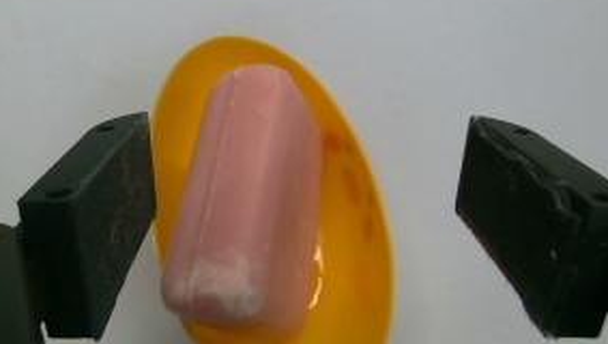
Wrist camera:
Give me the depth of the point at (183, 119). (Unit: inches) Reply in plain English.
Relative to the camera, the point at (183, 119) sits at a depth of 6.6 in.
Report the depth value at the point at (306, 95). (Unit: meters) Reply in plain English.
Looking through the camera, the point at (306, 95) is about 0.173 m away.
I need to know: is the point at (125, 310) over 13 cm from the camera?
yes
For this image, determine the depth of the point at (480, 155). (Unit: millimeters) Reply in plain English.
The distance from the camera to the point at (480, 155) is 103 mm.
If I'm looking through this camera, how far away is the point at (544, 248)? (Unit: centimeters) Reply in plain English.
Relative to the camera, the point at (544, 248) sits at a depth of 8.3 cm.
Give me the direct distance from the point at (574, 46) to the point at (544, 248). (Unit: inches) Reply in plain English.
The point at (544, 248) lies at a distance from the point at (574, 46) of about 8.7 in.
